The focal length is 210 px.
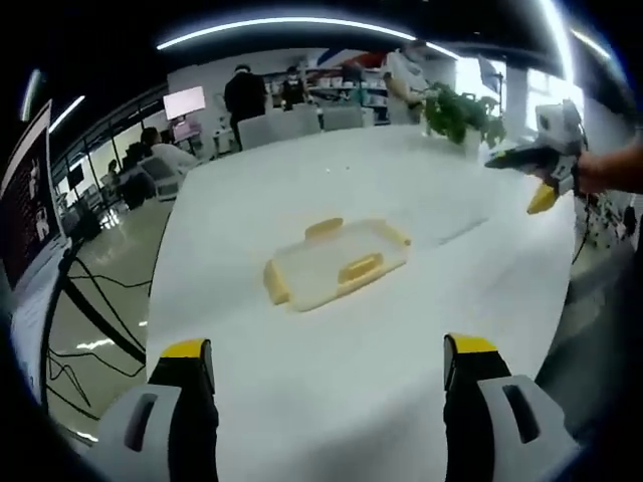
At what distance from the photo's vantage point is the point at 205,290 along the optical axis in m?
0.26

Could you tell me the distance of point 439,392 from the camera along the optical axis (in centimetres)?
13.9

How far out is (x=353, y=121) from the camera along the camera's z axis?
207.5cm

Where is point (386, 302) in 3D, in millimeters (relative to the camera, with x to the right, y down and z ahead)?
(66, 71, 229)

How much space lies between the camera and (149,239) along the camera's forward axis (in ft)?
5.96

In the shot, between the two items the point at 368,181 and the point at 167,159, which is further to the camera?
the point at 167,159

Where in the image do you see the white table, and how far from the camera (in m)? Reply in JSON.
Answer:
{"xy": [331, 402], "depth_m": 0.148}

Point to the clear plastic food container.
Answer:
(336, 263)

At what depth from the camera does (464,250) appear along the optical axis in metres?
0.28

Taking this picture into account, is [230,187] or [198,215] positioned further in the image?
[230,187]

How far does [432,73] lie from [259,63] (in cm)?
433.0

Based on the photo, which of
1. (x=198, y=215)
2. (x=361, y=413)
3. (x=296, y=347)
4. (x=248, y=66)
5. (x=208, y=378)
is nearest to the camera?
(x=208, y=378)

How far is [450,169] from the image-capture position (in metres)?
0.55

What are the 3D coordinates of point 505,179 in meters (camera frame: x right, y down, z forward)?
(0.587, -0.202, 0.499)

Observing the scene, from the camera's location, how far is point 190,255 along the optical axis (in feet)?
1.07

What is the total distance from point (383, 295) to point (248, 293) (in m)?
0.17

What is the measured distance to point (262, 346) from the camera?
0.20 meters

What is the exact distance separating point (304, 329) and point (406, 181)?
16.41 inches

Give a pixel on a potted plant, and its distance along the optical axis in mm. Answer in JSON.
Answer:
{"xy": [462, 112], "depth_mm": 568}

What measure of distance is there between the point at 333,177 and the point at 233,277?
0.35m
